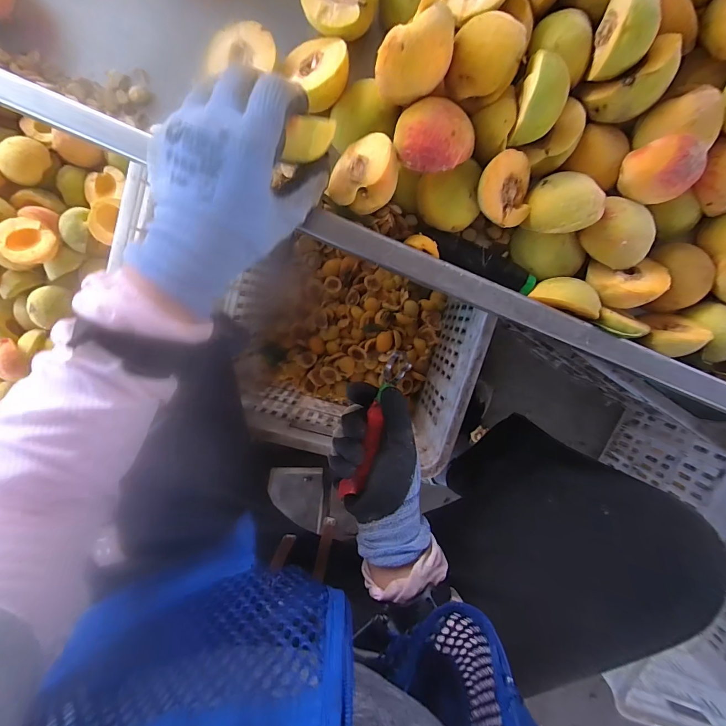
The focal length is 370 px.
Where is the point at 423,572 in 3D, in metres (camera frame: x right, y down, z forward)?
(0.050, 0.173, 0.304)

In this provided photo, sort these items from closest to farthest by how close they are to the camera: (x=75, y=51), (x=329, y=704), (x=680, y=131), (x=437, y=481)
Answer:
(x=329, y=704) → (x=680, y=131) → (x=75, y=51) → (x=437, y=481)

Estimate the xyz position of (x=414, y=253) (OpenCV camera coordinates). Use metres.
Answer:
(0.041, -0.087, 0.289)

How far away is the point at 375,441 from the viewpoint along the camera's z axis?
334 mm

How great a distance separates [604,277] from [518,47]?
0.183 m

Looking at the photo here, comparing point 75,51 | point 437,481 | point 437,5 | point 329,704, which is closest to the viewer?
point 329,704

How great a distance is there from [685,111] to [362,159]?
0.788 feet

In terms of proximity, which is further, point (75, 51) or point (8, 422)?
point (75, 51)

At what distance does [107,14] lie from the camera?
1.008 ft

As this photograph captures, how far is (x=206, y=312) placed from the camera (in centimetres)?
23.9

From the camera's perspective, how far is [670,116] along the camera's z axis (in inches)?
10.74

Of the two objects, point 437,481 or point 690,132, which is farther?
point 437,481

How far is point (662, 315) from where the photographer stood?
35.3 centimetres

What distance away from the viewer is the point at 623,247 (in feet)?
0.972

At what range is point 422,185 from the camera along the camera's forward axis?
0.973ft

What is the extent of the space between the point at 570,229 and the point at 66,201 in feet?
2.079

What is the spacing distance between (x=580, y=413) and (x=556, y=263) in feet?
2.029

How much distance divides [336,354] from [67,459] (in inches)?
19.60

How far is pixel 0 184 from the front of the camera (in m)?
0.500

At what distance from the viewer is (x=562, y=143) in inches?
11.30

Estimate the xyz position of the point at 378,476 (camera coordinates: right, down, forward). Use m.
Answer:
(0.014, 0.100, 0.324)

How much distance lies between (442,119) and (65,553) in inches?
14.38

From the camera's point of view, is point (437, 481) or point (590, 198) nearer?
point (590, 198)
